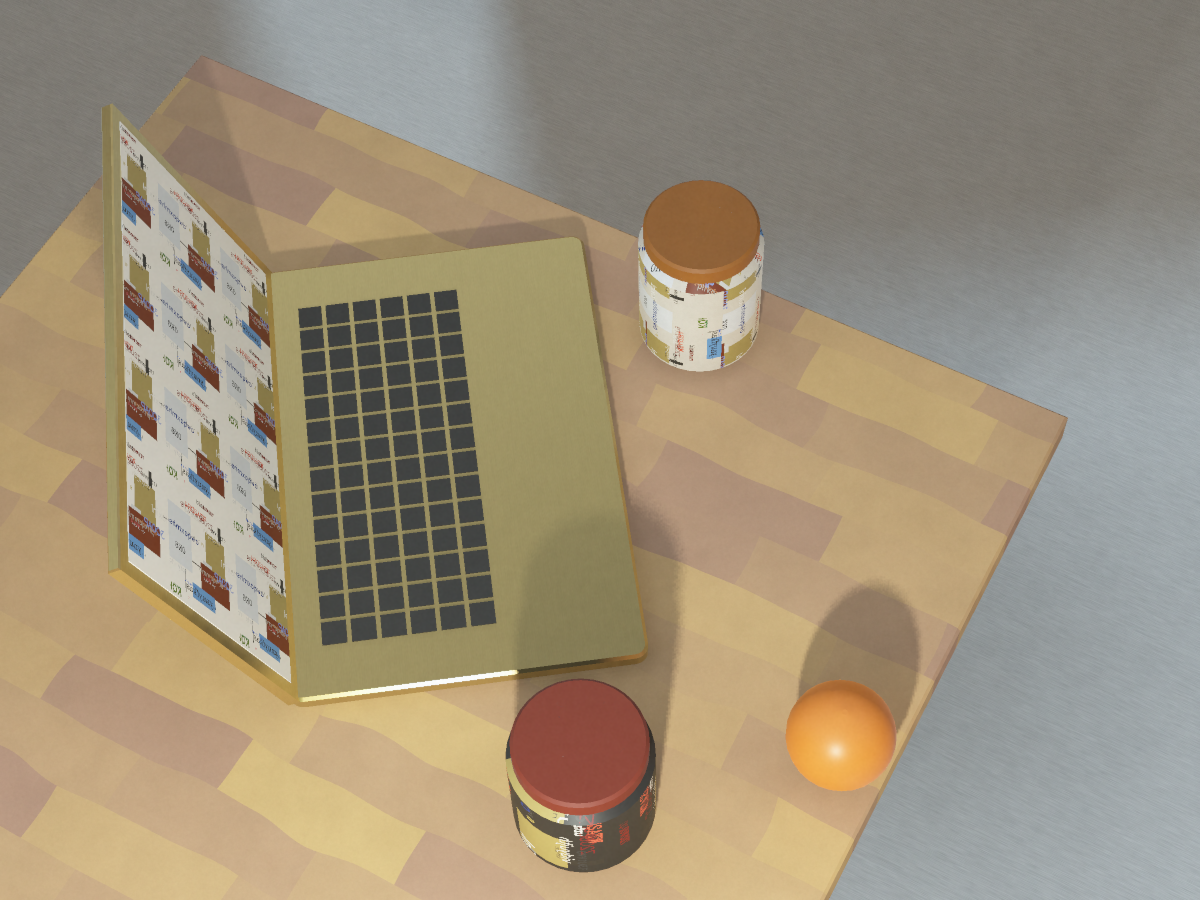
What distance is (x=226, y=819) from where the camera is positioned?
1320 mm

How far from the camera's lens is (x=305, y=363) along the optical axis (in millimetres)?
1479

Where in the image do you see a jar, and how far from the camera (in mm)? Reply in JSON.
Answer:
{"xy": [700, 275], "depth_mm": 1386}

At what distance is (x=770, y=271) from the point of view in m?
2.376

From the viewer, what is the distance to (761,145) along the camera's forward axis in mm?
2469

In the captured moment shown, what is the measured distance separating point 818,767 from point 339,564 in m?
0.341

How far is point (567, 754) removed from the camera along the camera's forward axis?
48.34 inches

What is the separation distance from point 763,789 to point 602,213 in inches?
47.36

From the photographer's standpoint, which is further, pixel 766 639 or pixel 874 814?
pixel 874 814

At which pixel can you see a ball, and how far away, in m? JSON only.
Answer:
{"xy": [841, 735], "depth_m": 1.270}

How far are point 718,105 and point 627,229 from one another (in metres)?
0.207

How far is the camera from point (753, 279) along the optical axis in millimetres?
1414

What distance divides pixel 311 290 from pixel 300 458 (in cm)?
13.8

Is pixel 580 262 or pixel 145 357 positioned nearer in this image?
pixel 145 357

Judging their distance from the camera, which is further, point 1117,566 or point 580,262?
point 1117,566

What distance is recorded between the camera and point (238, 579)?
1.317 metres

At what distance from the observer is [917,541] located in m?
1.409

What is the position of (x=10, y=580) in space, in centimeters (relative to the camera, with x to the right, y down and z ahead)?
(-38.6, 8.5, 141.1)

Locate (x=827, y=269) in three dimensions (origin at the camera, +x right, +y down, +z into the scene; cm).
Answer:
(25.1, -19.9, 237.5)
